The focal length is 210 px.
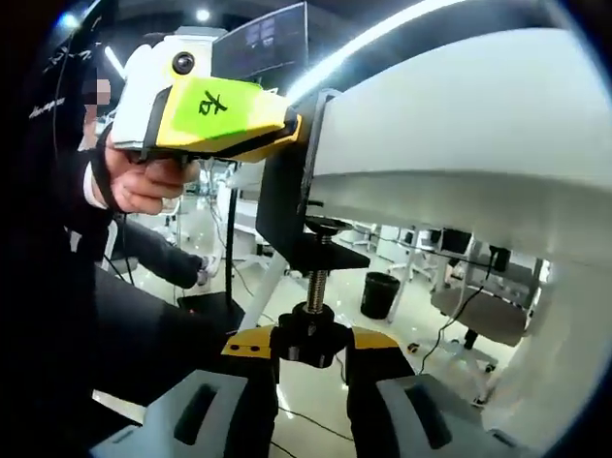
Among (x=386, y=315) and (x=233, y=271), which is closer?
(x=386, y=315)

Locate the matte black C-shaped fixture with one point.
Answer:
(286,204)

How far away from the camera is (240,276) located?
1547mm

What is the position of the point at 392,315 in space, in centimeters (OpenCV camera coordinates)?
(59.3, 60.2, 124.3)

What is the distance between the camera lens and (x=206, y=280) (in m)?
1.264

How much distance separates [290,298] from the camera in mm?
1458

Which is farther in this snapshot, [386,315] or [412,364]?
[386,315]

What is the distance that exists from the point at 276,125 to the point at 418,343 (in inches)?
52.71

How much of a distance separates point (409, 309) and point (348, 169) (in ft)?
5.745

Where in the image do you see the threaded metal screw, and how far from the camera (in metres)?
(315, 287), 0.090 metres

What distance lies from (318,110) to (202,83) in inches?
1.62

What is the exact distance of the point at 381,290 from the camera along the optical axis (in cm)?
126.8

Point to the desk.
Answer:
(461, 141)

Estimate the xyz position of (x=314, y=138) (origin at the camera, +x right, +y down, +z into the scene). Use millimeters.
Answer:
(2, -25, 53)

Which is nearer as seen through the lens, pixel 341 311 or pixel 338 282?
pixel 341 311

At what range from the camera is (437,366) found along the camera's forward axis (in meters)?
0.698

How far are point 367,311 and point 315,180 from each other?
1.446m

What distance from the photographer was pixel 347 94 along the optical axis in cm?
4.2

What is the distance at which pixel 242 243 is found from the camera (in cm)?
168.4

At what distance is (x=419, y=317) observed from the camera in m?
1.297
